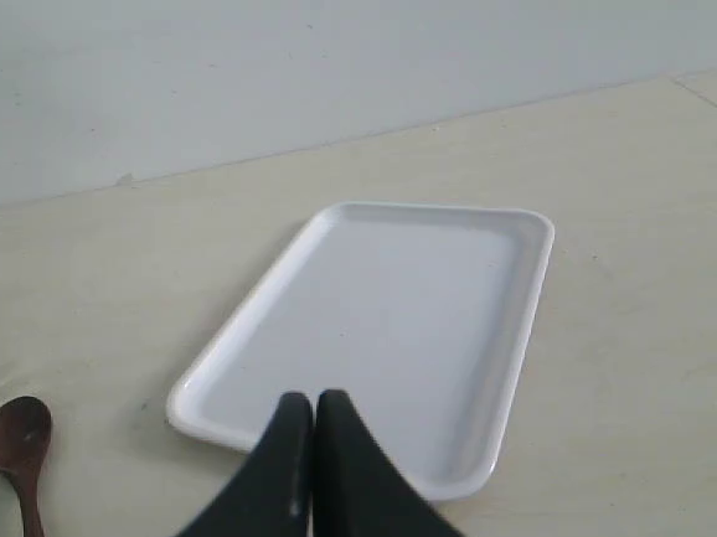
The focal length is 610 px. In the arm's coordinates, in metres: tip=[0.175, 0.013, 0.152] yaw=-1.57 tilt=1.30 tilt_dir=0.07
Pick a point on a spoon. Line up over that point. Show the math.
Spoon: at (24, 471)
Spot straight below the gripper: below the picture
Offset right in the picture ≈ -0.211 m
Offset up in the picture ≈ 0.142 m
Picture right, in the arm's axes = (cos(yaw), sin(yaw)) = (cos(-1.57), sin(-1.57)) = (0.001, -1.000)
Picture up, in the arm's axes = (-sin(yaw), cos(yaw)) = (1.000, 0.001)
Move = offset right × picture right + offset up × picture up = -0.211 × (0.001, -1.000) + 0.142 × (1.000, 0.001) = (0.142, 0.211) m
Goal = tip + move = (0.175, 0.013) + (0.142, 0.211) = (0.317, 0.224) m
Distance to move = √(0.142² + 0.211²) = 0.254 m
Already lined up (within 0.02 m)? 0.254 ≥ 0.02, so no
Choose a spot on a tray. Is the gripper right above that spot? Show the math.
Tray: at (381, 316)
Spot straight below the gripper: below the picture
Offset right in the picture ≈ 0.006 m
Offset up in the picture ≈ 0.239 m
Picture right, in the arm's axes = (cos(yaw), sin(yaw)) = (cos(-1.57), sin(-1.57)) = (0.001, -1.000)
Picture up, in the arm's axes = (-sin(yaw), cos(yaw)) = (1.000, 0.001)
Move = offset right × picture right + offset up × picture up = 0.006 × (0.001, -1.000) + 0.239 × (1.000, 0.001) = (0.239, -0.006) m
Goal = tip + move = (0.175, 0.013) + (0.239, -0.006) = (0.414, 0.007) m
Distance to move = √(0.239² + (-0.006)²) = 0.239 m
Lined up (within 0.02 m)? 0.239 ≥ 0.02, so no
